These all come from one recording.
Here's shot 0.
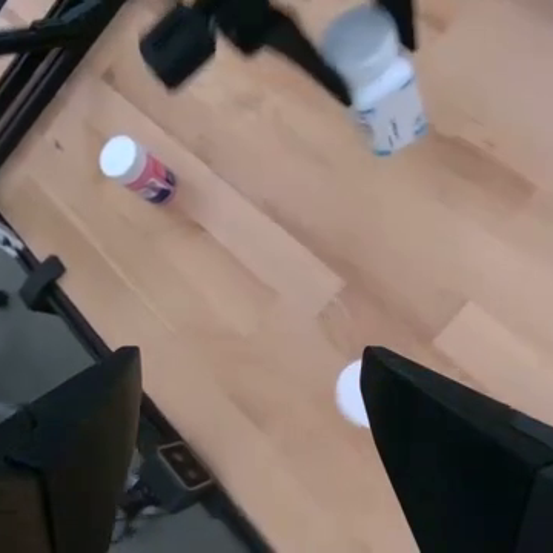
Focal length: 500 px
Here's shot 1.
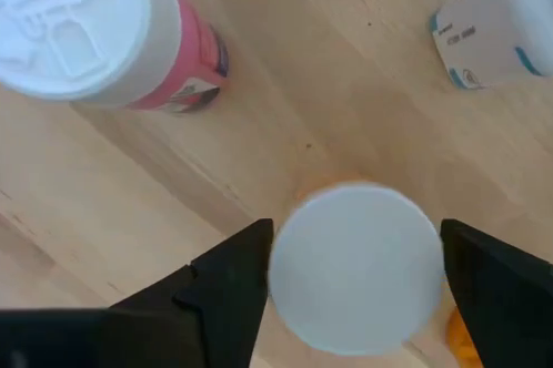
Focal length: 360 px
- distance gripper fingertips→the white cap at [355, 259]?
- That's about 1.9 centimetres.
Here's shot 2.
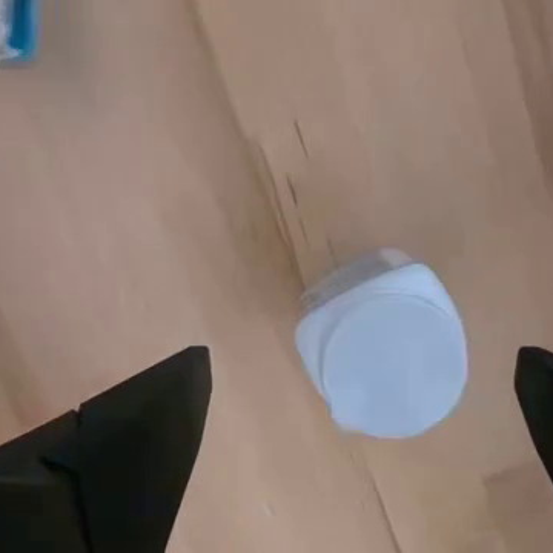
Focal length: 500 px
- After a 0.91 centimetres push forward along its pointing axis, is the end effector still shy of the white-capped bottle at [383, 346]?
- yes
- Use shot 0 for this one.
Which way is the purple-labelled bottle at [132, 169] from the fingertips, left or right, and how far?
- It's 7.8 centimetres to the left.
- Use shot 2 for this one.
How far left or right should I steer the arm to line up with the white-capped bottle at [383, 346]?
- 0.5 centimetres to the right, approximately.
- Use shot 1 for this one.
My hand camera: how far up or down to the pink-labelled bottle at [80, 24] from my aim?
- Looks like 5.8 centimetres up.
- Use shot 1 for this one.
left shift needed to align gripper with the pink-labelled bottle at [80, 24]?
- yes
